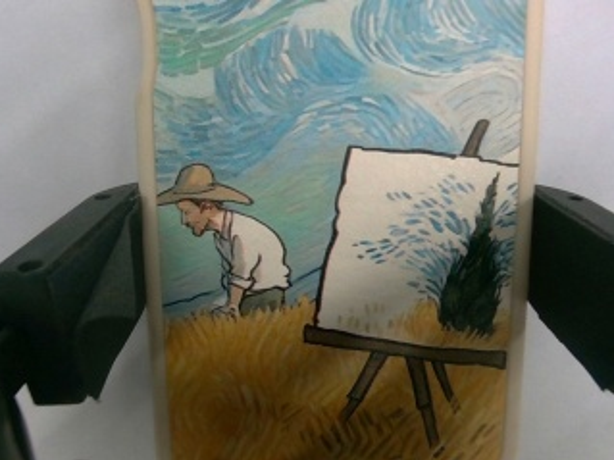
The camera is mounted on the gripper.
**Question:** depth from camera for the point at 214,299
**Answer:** The depth is 78 mm.

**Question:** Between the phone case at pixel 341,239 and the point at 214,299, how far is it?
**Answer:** Around 26 mm.

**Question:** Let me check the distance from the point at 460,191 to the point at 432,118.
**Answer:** Around 16 mm.

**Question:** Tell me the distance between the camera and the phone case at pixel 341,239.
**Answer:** Maybe 80 mm.

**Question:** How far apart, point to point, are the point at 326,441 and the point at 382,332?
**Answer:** It comes to 26 mm.

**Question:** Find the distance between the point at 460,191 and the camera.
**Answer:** The point at 460,191 sits about 84 mm away.

